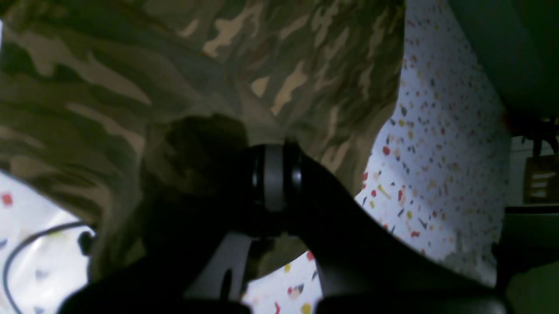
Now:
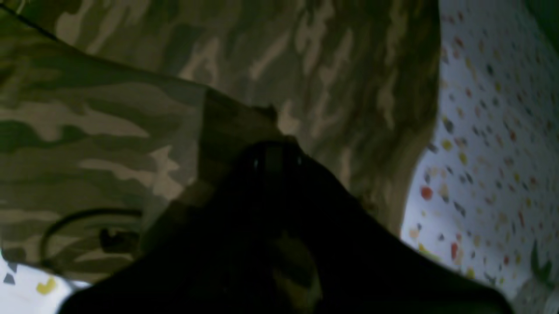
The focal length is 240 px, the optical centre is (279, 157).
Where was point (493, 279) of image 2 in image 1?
[425, 224]
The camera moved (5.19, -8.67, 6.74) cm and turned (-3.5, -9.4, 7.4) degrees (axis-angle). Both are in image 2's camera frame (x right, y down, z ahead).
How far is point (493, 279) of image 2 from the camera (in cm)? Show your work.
Same point in image 1: (425, 224)
Lens distortion: small
With the camera's turn undone = (425, 224) rotated by (3.5, 9.4, -7.4) degrees = (491, 192)
Parallax in y = 192 - 279 = -87 px
Pixels from centre = 192 - 157 = 35 px
Depth = (focal length · move down - pixels from centre · move ahead) / parallax = (240 · (-8.67) - 35 · 6.74) / (-87) = (-2080.8 - 235.9) / (-87) = -2316.7 / (-87) = 26.6 cm
